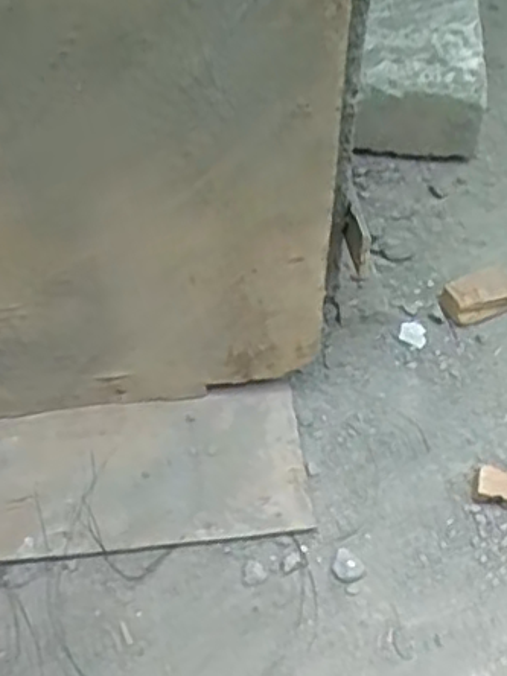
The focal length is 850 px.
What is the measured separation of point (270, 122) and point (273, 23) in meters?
0.071

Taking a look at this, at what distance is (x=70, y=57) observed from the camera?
1.998 feet

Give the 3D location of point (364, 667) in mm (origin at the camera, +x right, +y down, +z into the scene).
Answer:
(96, 284, 709)

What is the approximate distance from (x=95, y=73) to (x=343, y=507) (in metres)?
0.446

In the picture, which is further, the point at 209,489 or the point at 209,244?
the point at 209,489

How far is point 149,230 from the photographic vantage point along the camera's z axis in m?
0.708

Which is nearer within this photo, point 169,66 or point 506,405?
point 169,66

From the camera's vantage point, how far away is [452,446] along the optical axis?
0.855 meters

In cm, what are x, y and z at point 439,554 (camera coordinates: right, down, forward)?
(17.4, 20.4, 77.5)

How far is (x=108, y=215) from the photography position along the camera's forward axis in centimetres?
69.4

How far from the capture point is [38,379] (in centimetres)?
82.7

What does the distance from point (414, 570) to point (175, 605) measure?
22.1 centimetres

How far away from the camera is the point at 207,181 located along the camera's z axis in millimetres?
675

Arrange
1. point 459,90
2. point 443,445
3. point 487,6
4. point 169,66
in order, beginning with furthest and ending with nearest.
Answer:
point 487,6
point 459,90
point 443,445
point 169,66

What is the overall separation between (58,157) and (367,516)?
427mm

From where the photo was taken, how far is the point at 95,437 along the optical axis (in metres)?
0.837

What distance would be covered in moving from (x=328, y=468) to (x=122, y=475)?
0.202 m

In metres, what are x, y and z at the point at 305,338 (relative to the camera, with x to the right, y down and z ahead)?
(0.051, 0.001, 0.827)

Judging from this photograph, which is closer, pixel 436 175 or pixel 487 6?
pixel 436 175

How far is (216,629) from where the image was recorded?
733 millimetres

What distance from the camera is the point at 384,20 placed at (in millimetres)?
1230

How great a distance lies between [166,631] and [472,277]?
51.1 centimetres

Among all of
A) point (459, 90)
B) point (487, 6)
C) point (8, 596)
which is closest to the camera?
point (8, 596)
